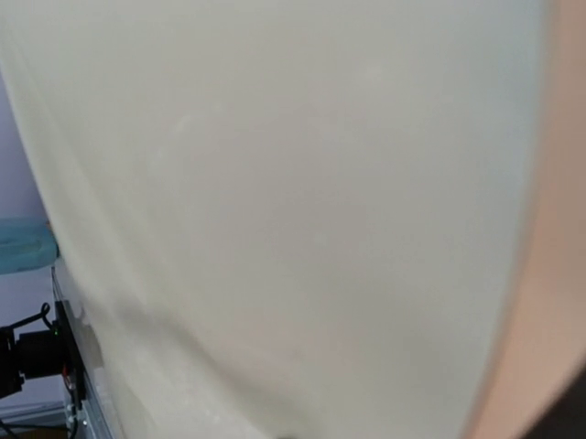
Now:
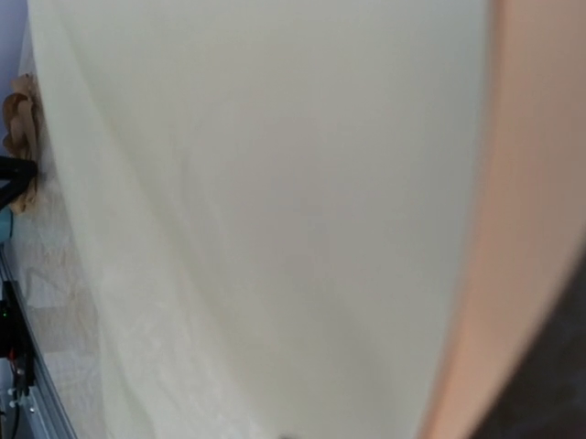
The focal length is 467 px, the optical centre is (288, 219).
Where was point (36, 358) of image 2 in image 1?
[85, 371]
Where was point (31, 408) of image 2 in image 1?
[84, 421]
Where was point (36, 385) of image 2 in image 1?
[87, 398]
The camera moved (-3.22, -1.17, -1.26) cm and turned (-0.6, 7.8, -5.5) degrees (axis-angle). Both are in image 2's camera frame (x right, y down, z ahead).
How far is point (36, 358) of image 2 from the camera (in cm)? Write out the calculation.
Match in image 1: (85, 371)
Lens distortion: too large to triangulate
Estimated depth ~ 48.3 cm
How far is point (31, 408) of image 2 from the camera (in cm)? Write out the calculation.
Match in image 1: (84, 421)
Lens distortion: too large to triangulate
Estimated depth ~ 49.0 cm
